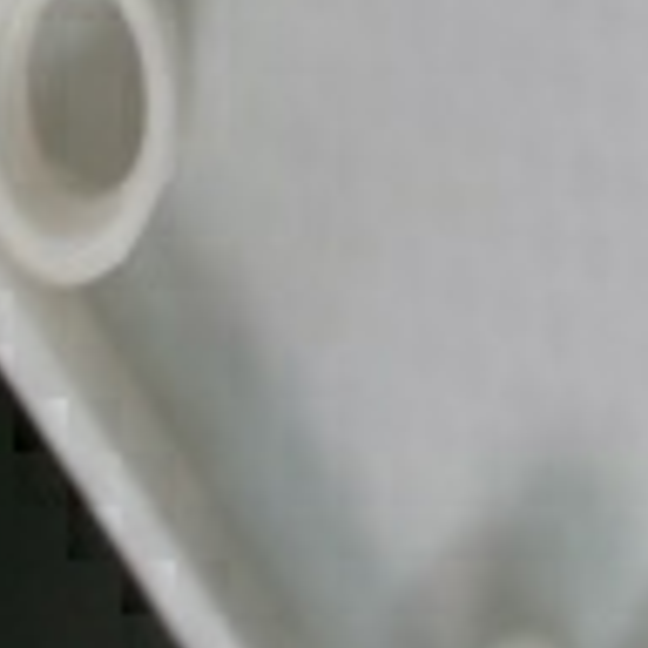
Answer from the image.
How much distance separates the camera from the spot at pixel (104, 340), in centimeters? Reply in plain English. 20.5 cm or so.
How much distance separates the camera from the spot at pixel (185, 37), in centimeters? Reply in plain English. 20.2 cm or so.
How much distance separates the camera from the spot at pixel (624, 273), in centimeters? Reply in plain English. 20.6 cm or so.
